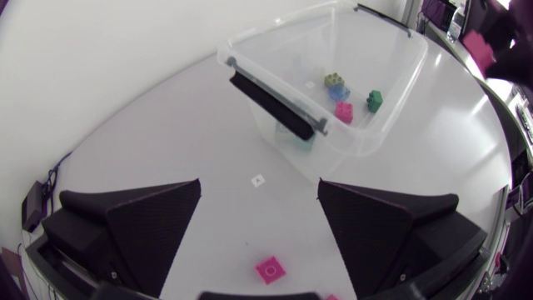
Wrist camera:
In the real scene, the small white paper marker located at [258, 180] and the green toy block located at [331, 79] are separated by 0.25 m, point to point.
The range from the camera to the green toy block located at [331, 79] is 0.36 m.
